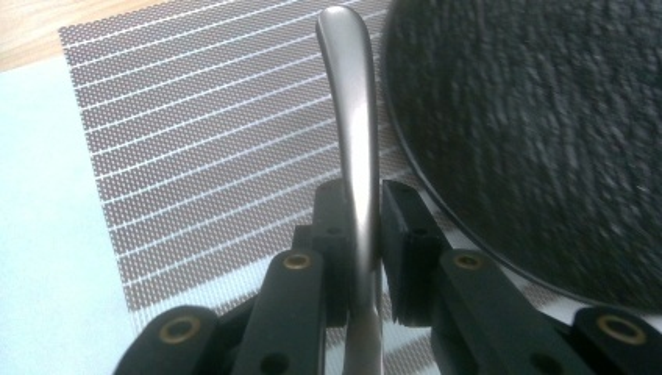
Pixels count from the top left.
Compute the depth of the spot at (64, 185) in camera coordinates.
Roughly 15.3 cm.
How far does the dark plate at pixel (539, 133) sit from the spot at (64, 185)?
Close to 22.2 cm.
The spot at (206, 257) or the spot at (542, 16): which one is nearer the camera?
The spot at (206, 257) is closer.
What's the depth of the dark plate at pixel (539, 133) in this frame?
Around 16.0 cm.
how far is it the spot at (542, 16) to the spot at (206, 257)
That's roughly 20.7 cm.
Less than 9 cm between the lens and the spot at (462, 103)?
nope
